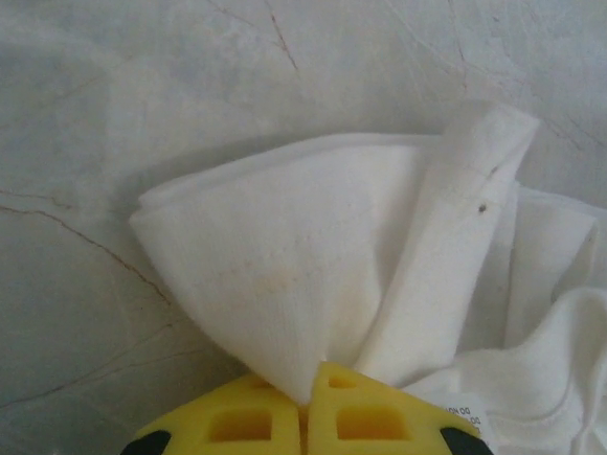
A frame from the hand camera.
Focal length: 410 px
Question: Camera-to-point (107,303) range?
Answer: 0.074m

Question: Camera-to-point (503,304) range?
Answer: 0.134m

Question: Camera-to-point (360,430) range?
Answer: 0.072m

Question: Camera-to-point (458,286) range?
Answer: 0.096m

